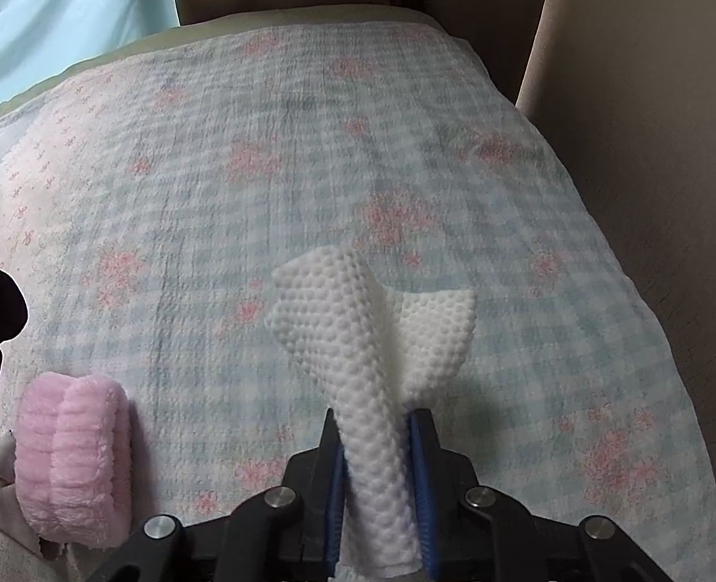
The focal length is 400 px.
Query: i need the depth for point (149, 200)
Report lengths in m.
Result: 0.239 m
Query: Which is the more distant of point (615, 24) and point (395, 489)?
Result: point (615, 24)
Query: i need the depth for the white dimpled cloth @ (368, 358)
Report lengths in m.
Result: 0.107 m
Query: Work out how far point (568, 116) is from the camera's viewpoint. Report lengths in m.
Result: 0.452 m
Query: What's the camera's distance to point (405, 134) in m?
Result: 0.261 m
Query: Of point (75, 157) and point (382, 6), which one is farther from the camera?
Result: point (382, 6)
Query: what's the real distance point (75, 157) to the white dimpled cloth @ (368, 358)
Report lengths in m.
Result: 0.347 m
